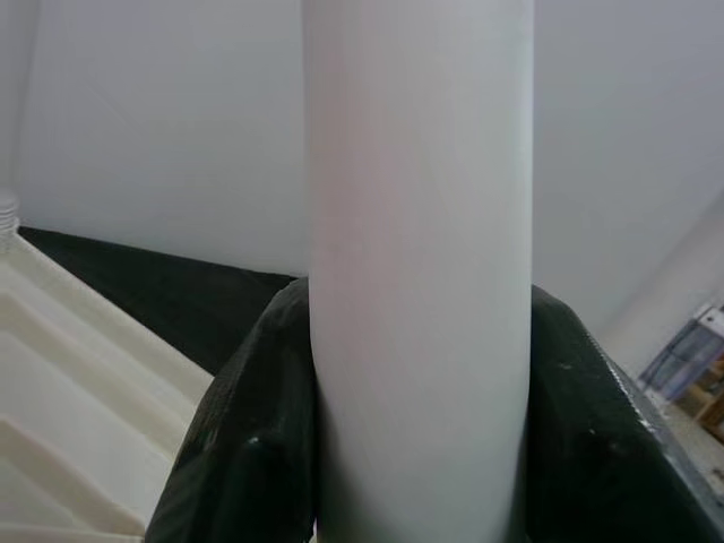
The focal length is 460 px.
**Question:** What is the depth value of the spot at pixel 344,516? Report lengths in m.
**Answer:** Relative to the camera, the spot at pixel 344,516 sits at a depth of 0.061 m.

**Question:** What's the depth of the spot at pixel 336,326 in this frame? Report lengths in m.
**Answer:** The spot at pixel 336,326 appears at a camera distance of 0.060 m.

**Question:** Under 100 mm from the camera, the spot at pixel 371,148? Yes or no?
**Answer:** yes

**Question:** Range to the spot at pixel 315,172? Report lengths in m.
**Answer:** The range from the camera to the spot at pixel 315,172 is 0.064 m.

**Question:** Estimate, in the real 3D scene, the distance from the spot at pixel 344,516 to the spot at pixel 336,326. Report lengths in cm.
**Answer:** The direct distance between the spot at pixel 344,516 and the spot at pixel 336,326 works out to 2.6 cm.

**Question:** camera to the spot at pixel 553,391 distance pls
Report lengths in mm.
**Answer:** The spot at pixel 553,391 is at a depth of 57 mm.

